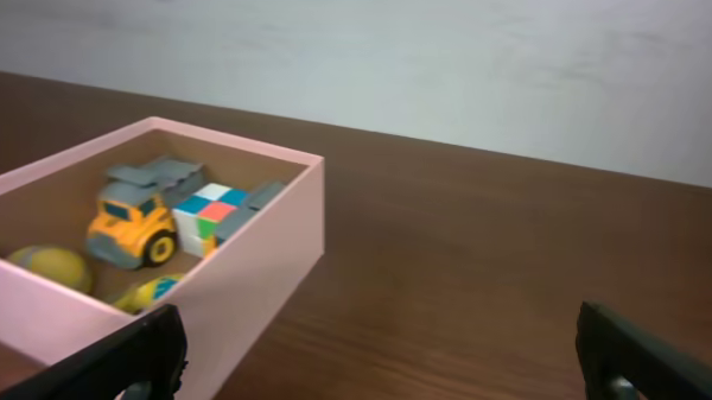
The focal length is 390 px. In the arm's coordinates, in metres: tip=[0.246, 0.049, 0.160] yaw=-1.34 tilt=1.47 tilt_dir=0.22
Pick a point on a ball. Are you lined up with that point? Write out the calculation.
Ball: at (53, 262)
Where the gripper would land if lowered vertically: below the picture
Offset right in the picture ≈ -0.216 m
Offset up in the picture ≈ 0.137 m
Picture right, in the arm's axes = (cos(yaw), sin(yaw)) = (cos(-1.34), sin(-1.34)) = (0.229, -0.973)
Picture up, in the arm's axes = (-sin(yaw), cos(yaw)) = (0.973, 0.229)
Move = offset right × picture right + offset up × picture up = -0.216 × (0.229, -0.973) + 0.137 × (0.973, 0.229) = (0.084, 0.242) m
Target = tip + move = (0.246, 0.049) + (0.084, 0.242) = (0.330, 0.291) m
Distance to move = √(0.084² + 0.242²) = 0.256 m
Lined up (within 0.02 m)? 0.256 ≥ 0.02, so no
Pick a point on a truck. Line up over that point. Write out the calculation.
Truck: at (132, 241)
Where the gripper would land if lowered vertically: below the picture
Offset right in the picture ≈ -0.188 m
Offset up in the picture ≈ 0.182 m
Picture right, in the arm's axes = (cos(yaw), sin(yaw)) = (cos(-1.34), sin(-1.34)) = (0.229, -0.973)
Picture up, in the arm's axes = (-sin(yaw), cos(yaw)) = (0.973, 0.229)
Move = offset right × picture right + offset up × picture up = -0.188 × (0.229, -0.973) + 0.182 × (0.973, 0.229) = (0.134, 0.225) m
Target = tip + move = (0.246, 0.049) + (0.134, 0.225) = (0.380, 0.274) m
Distance to move = √(0.134² + 0.225²) = 0.262 m
Lined up before moving (within 0.02 m)? 0.262 ≥ 0.02, so no
